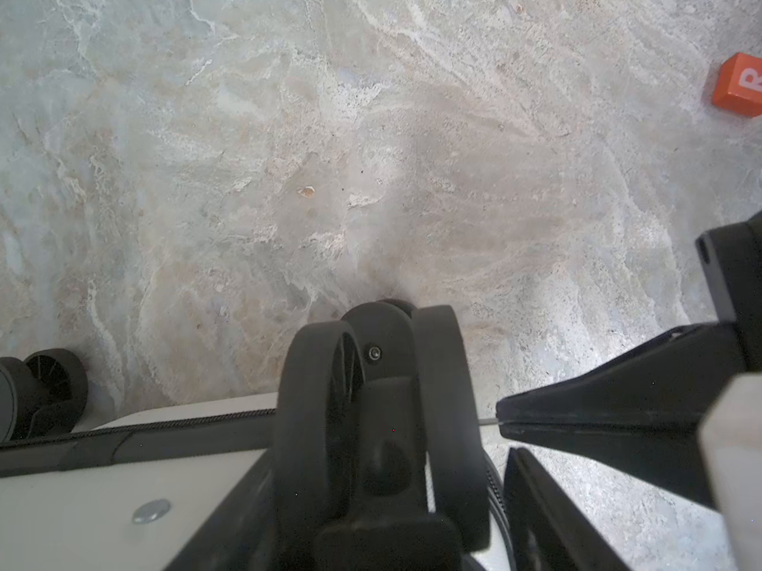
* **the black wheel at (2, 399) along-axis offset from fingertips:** 0.115 metres
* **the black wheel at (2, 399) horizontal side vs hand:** left
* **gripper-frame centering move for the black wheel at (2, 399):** 0.256 metres to the left and 0.113 metres down
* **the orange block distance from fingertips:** 0.310 metres
